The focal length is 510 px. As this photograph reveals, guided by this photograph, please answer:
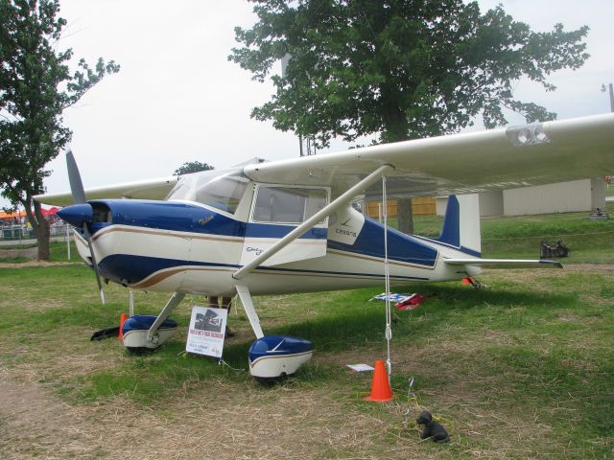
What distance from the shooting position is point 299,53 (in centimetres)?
1480

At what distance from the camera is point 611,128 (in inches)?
155

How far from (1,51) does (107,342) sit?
1655 centimetres

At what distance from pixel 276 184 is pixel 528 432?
145 inches

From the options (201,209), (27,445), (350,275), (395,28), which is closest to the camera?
(27,445)

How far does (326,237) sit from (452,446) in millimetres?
3079

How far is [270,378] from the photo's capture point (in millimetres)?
5043

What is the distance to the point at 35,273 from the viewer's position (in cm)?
1602

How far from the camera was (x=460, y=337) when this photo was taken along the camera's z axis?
21.9ft

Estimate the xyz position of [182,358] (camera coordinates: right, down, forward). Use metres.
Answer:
(-1.46, 1.51, 6.00)

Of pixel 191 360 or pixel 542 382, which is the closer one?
pixel 542 382

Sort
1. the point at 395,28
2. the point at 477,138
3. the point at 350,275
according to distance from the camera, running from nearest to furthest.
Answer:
the point at 477,138
the point at 350,275
the point at 395,28

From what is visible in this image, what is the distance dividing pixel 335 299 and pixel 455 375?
532 centimetres

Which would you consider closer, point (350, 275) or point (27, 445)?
point (27, 445)

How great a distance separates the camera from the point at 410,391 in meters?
4.62

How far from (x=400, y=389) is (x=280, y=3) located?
13755 millimetres

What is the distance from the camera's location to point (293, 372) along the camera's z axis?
5211 millimetres

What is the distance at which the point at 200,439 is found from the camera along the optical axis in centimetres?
378

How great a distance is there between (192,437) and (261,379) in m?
1.32

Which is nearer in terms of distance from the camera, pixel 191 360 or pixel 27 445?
pixel 27 445

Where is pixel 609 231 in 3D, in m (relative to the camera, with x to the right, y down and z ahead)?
(10.62, 0.05, 17.98)

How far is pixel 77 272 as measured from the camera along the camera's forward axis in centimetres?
1598

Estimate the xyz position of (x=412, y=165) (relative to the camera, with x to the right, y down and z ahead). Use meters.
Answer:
(1.06, -0.65, 5.18)
